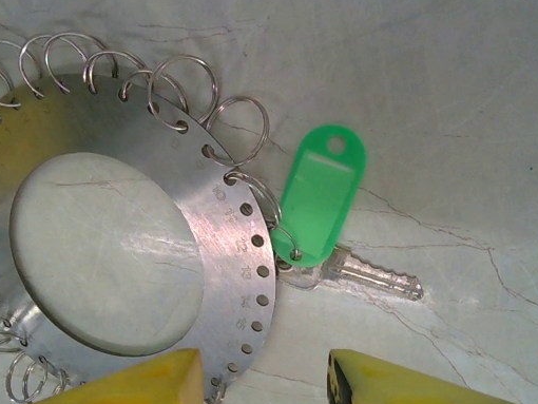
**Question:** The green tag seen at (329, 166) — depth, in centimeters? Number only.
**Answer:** 13.2

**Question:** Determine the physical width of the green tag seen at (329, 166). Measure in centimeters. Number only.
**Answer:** 2.2

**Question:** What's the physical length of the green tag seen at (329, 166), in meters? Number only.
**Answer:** 0.049

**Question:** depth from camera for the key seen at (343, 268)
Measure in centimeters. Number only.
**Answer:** 14.3

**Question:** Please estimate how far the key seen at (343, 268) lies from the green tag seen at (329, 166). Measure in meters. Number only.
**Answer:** 0.037

